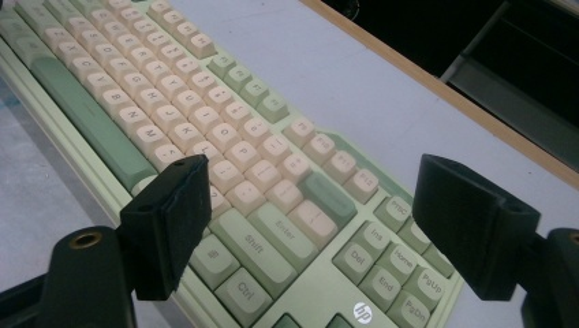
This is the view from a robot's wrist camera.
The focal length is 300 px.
How much jaw opening does the green space bar require?
A. 3.7 cm
B. 1.8 cm
B
What is the distance between the camera and the green space bar?
A. 66.7 cm
B. 16.3 cm
C. 33.0 cm
D. 8.1 cm
B
What distance separates the Ctrl key located at (x=242, y=294) from the camera?
A. 6.9 cm
B. 13.7 cm
B
Tell me the distance from the camera to the keyboard.
A. 31.0 cm
B. 16.5 cm
C. 109.6 cm
D. 58.3 cm
B
